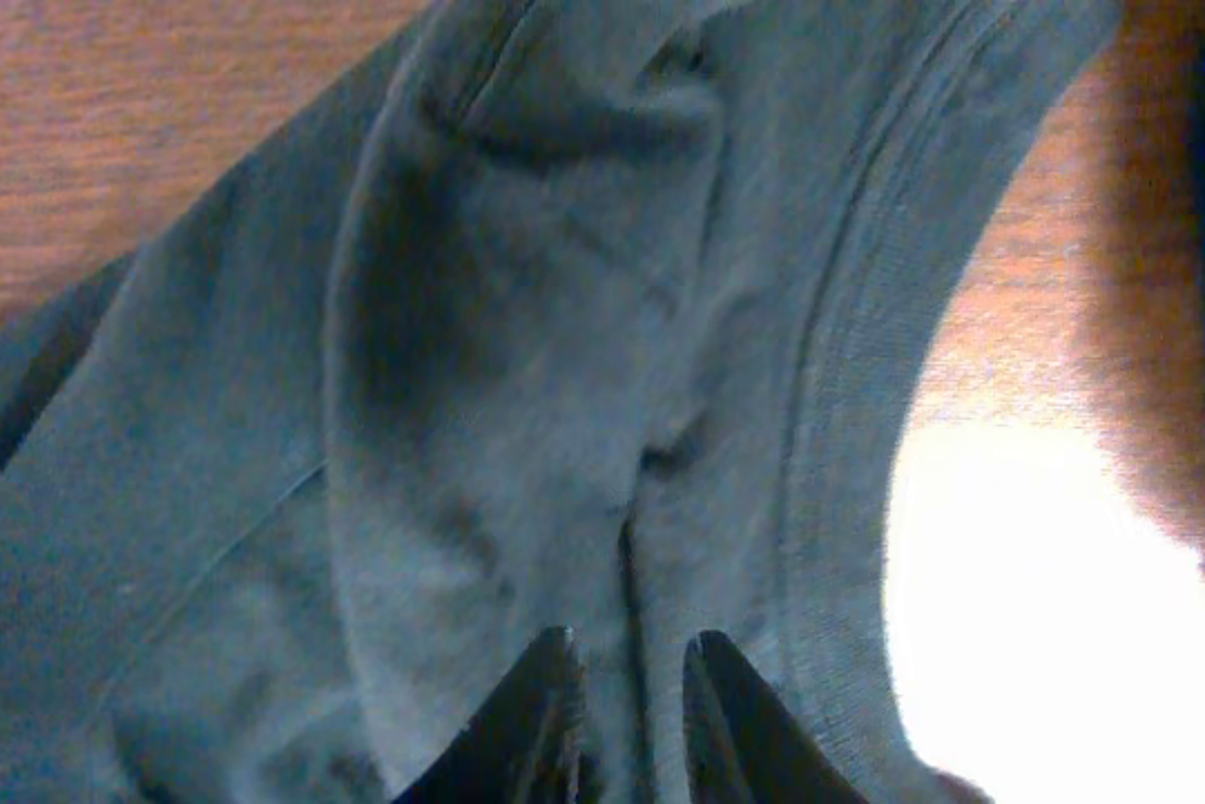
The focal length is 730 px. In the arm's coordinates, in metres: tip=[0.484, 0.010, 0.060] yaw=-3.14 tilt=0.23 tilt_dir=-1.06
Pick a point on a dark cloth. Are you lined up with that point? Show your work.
Dark cloth: pixel (474, 400)
Where the gripper would land: (662, 499)
Gap right in the image: about -0.041 m
Gap up in the image: about 0.020 m
Image right, in the arm's axes = (cos(yaw), sin(yaw)) = (cos(-3.14), sin(-3.14)) = (-1.000, -0.002)
Image up, in the arm's axes = (-sin(yaw), cos(yaw)) = (0.002, -1.000)
Move = gap right * image right + gap up * image up = -0.041 * (-1.000, -0.002) + 0.020 * (0.002, -1.000) = (0.041, -0.020) m
Target = tip + move = (0.484, 0.010) + (0.041, -0.020) = (0.525, -0.010) m
Length of the move = sqrt(0.041^2 + (-0.020)^2) = 0.046 m
Lined up (within 0.02 m)? 0.046 >= 0.02, so no
